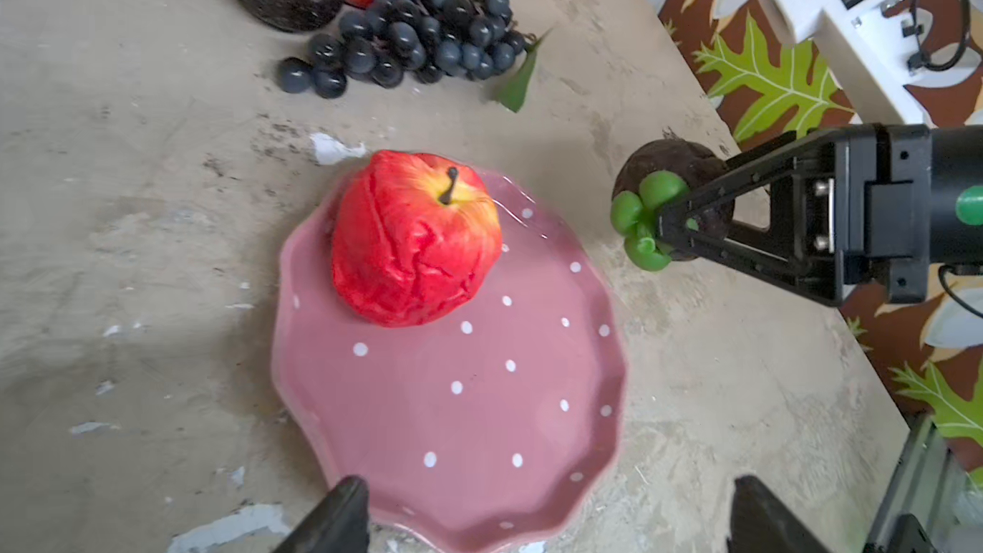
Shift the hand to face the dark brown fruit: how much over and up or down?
Right: 6.2 centimeters and up: 0.9 centimeters.
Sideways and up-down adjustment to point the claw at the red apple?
Left: 5.3 centimeters and up: 0.2 centimeters.
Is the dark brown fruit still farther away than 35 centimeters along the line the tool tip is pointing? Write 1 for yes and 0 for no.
0
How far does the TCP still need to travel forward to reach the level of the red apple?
Approx. 10.5 centimeters.
